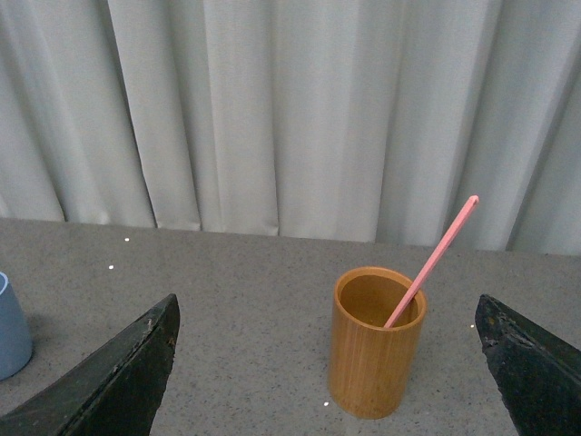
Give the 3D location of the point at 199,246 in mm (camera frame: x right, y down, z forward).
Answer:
(-154, 41, 608)

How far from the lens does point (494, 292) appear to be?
51.8 cm

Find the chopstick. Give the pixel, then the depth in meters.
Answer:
(433,262), 0.313 meters

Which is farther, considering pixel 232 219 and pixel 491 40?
pixel 232 219

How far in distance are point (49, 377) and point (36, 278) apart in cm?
20.4

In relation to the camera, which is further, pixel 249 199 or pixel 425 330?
pixel 249 199

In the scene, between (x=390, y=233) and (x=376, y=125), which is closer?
(x=376, y=125)

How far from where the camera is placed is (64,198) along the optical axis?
684 mm

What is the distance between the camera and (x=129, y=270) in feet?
1.829

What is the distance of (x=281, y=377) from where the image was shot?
0.399 meters

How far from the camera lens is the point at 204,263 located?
0.570 metres

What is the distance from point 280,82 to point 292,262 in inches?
10.77

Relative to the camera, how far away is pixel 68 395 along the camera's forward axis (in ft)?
0.209

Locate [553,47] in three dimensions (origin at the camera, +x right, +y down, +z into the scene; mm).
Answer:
(336, -224, 459)

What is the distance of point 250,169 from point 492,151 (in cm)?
38.3

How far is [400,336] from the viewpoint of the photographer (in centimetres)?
29.9

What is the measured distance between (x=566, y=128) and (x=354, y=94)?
330mm

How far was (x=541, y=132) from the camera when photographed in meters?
0.507
